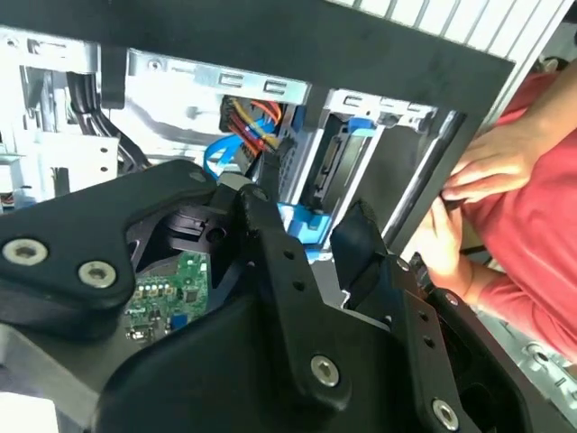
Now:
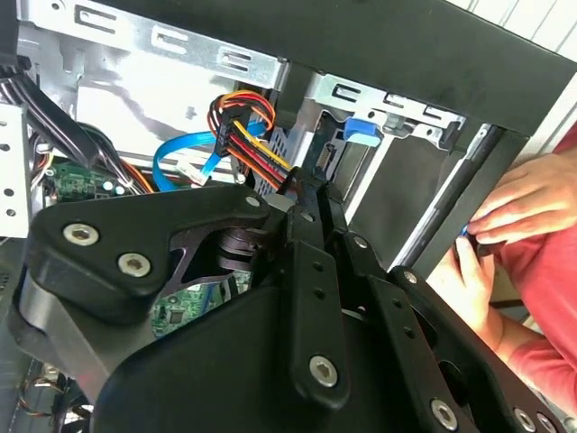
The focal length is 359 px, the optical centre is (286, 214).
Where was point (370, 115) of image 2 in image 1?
[368, 113]
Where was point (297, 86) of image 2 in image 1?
[317, 100]
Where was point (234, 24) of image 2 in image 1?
[277, 64]
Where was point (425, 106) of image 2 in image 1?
[408, 104]
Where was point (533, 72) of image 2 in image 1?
[483, 71]
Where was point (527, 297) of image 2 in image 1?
[489, 242]
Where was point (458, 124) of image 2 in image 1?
[432, 113]
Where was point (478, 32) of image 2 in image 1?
[444, 48]
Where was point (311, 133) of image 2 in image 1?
[321, 130]
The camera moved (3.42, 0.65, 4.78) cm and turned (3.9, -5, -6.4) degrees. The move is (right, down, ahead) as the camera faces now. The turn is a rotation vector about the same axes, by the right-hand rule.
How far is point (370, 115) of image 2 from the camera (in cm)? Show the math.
In image 1: (368, 113)
Lens distortion: small
Without the rotation = (368, 113) rotated by (-3.9, 5, 6.4) degrees = (410, 148)
Parallax in x = 410 − 370 = 40 px
Pixels from centre = 410 − 286 = 124 px
Depth = (focal length × move right − pixels from centre × move ahead) ÷ parallax = (359 × 3.42 − 124 × 4.78) ÷ 40 = (1227.78 − 592.72) ÷ 40 = 635.06 ÷ 40 = 15.9 cm
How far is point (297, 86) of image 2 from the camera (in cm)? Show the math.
In image 1: (317, 100)
Lens distortion: small
Without the rotation = (317, 100) rotated by (-3.9, 5, 6.4) degrees = (359, 131)
Parallax in x = 359 − 297 = 62 px
Pixels from centre = 359 − 286 = 73 px
Depth = (focal length × move right − pixels from centre × move ahead) ÷ parallax = (359 × 3.42 − 73 × 4.78) ÷ 62 = (1227.78 − 348.94) ÷ 62 = 878.84 ÷ 62 = 14.2 cm
